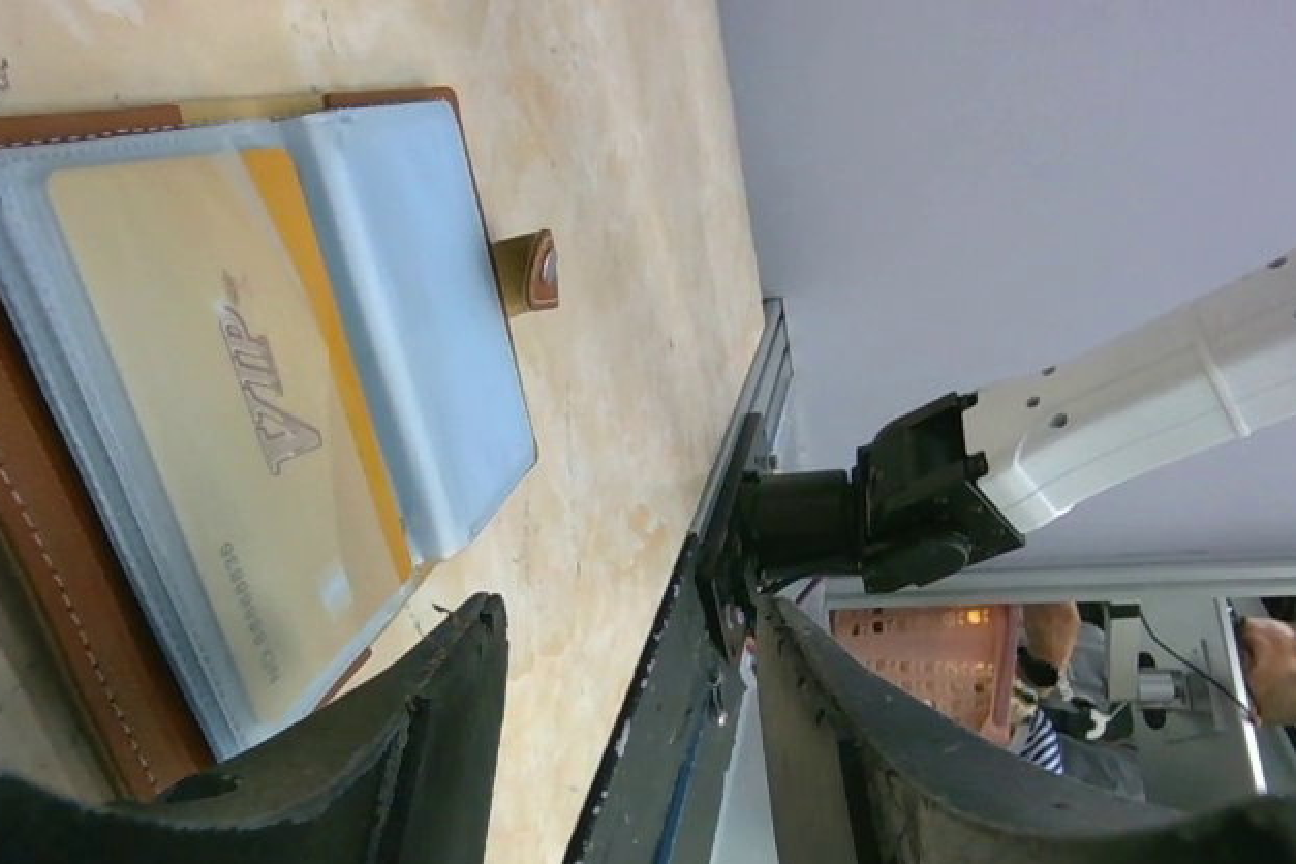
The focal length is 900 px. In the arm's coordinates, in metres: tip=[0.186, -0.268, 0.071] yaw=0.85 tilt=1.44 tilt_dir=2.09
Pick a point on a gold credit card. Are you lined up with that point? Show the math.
Gold credit card: pixel (191, 236)
Going straight down, the gripper lands at: (362, 633)
Gap right in the image ≈ -0.056 m
Gap up in the image ≈ 0.050 m
Image right, in the arm's axes = (cos(yaw), sin(yaw)) = (cos(0.85), sin(0.85)) = (0.660, 0.751)
Image up, in the arm's axes = (-sin(yaw), cos(yaw)) = (-0.751, 0.660)
Move = gap right × image right + gap up × image up = -0.056 × (0.660, 0.751) + 0.050 × (-0.751, 0.660) = (-0.075, -0.009) m
Target = tip + move = (0.186, -0.268) + (-0.075, -0.009) = (0.111, -0.277) m
Length of the move = √((-0.075)² + (-0.009)²) = 0.076 m
Lined up (within 0.02 m)? 0.076 ≥ 0.02, so no
